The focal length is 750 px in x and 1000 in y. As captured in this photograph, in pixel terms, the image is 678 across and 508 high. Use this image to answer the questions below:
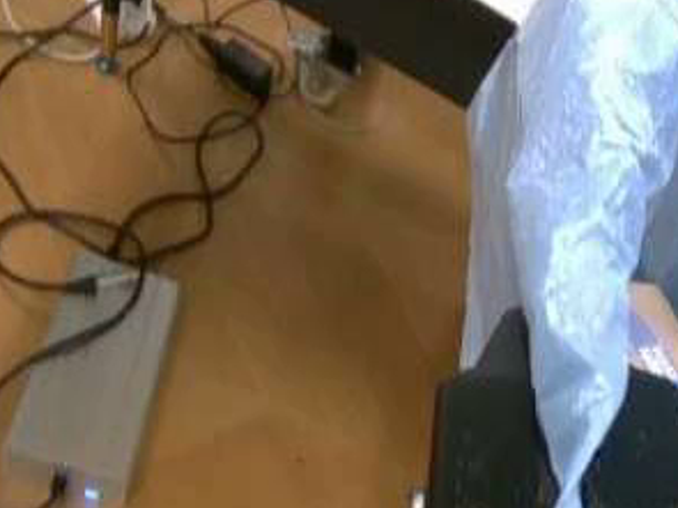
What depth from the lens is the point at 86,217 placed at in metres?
1.172

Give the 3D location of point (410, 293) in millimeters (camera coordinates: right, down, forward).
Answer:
(125, 51, 1262)

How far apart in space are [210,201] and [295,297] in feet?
0.606

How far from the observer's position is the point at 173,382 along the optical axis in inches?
41.76

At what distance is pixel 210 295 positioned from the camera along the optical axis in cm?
115.5

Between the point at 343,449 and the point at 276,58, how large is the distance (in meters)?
0.648

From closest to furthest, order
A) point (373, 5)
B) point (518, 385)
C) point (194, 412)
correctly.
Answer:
1. point (518, 385)
2. point (373, 5)
3. point (194, 412)

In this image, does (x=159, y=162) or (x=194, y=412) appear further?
(x=159, y=162)

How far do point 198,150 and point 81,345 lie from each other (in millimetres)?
380

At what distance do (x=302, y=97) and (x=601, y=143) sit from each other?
1375mm

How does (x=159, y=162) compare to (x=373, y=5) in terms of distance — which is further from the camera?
(x=159, y=162)

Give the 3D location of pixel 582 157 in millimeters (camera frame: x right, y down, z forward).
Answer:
(34, -10, 100)

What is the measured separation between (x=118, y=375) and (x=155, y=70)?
1.712ft

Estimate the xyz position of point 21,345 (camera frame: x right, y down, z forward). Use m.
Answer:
(-0.395, 0.093, 1.037)

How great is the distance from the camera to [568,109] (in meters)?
0.104

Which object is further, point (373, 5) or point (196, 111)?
point (196, 111)

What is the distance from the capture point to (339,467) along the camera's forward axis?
1.048m

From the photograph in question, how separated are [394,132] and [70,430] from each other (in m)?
0.764

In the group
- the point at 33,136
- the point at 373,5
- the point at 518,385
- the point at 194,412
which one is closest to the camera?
the point at 518,385

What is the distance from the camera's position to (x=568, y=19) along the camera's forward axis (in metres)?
0.110

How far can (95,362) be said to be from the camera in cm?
99.9

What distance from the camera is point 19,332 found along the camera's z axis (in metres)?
1.046

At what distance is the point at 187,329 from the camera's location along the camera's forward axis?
1.112 m
